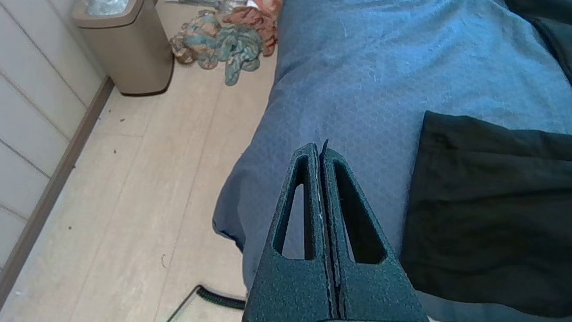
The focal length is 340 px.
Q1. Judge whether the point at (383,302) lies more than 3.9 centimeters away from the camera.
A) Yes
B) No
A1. A) Yes

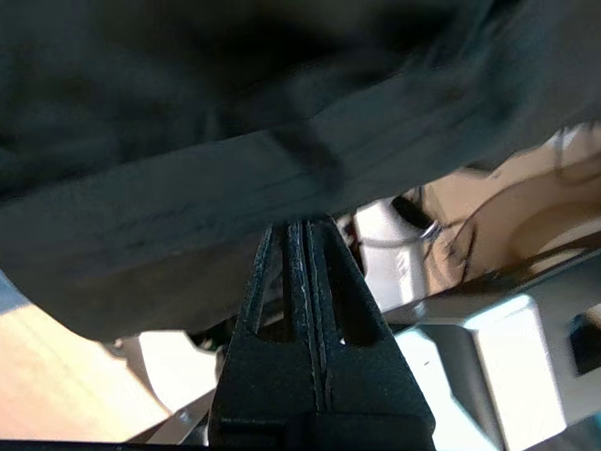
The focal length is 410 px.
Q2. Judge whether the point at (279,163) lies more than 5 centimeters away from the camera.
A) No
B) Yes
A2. B) Yes

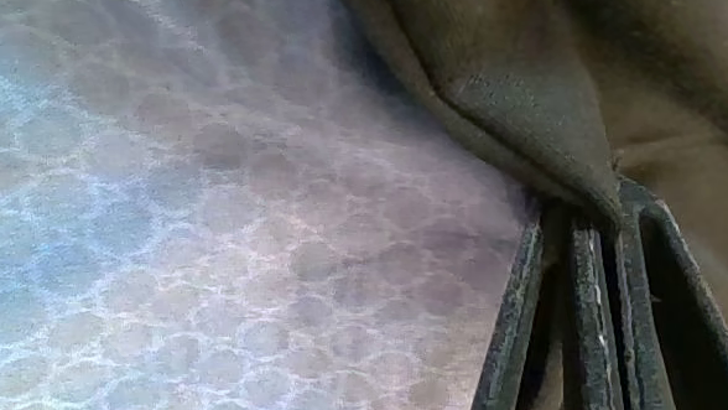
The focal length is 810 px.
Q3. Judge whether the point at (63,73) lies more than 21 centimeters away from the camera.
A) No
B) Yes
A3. A) No

